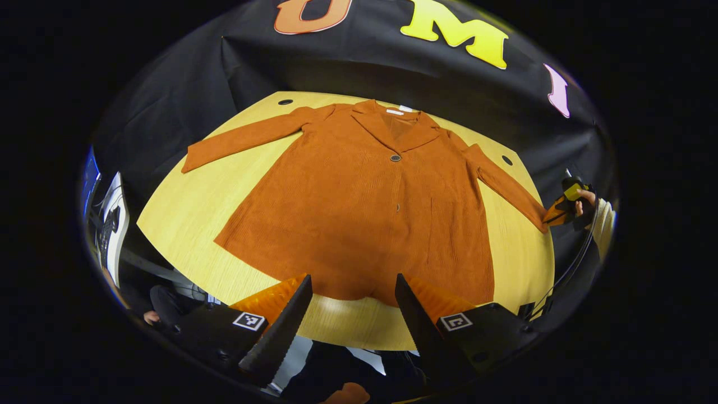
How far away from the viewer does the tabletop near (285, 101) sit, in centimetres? 51.3
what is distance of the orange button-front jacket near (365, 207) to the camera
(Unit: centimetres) 28.1
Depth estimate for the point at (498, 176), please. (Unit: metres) 0.374
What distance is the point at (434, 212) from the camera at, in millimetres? 292
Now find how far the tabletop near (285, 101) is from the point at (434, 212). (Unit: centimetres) 63.1
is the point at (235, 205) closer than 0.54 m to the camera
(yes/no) yes
